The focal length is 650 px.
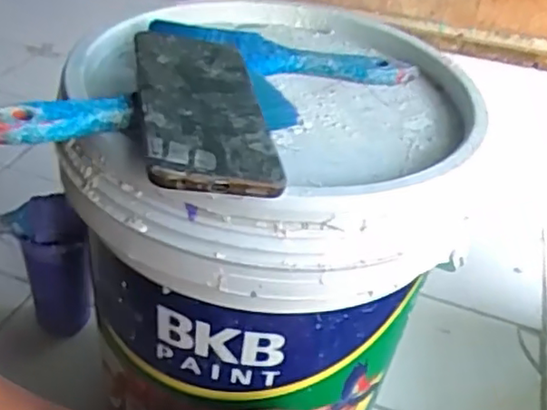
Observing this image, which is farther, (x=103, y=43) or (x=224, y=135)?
(x=103, y=43)

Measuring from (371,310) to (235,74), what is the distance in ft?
0.591

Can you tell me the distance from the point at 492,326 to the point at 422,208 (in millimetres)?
499

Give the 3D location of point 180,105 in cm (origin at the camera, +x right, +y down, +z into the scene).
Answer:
(-5.4, -5.8, 37.3)

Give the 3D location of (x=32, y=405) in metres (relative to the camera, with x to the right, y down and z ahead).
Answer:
(-0.149, 0.124, 0.393)

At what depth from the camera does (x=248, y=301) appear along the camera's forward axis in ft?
1.273

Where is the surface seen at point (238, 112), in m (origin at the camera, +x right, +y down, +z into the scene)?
(-0.021, -0.055, 0.384)

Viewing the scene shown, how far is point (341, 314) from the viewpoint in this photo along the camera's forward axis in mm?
420

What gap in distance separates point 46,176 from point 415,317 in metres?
0.552

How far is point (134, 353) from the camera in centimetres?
48.4

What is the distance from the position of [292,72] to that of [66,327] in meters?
0.389

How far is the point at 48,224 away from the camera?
61.9cm

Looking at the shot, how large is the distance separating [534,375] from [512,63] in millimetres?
931

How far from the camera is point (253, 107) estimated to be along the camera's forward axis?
0.391 metres

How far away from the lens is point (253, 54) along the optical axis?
1.595 feet

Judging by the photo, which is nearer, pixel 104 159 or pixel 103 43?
pixel 104 159

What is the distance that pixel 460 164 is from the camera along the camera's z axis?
400 mm

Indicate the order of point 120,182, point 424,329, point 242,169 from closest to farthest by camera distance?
point 242,169
point 120,182
point 424,329

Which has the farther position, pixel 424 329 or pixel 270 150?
pixel 424 329

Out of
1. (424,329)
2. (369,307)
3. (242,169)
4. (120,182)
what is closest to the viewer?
(242,169)

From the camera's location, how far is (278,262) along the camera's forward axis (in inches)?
14.45

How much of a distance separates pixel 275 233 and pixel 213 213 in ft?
0.118

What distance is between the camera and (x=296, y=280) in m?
0.374
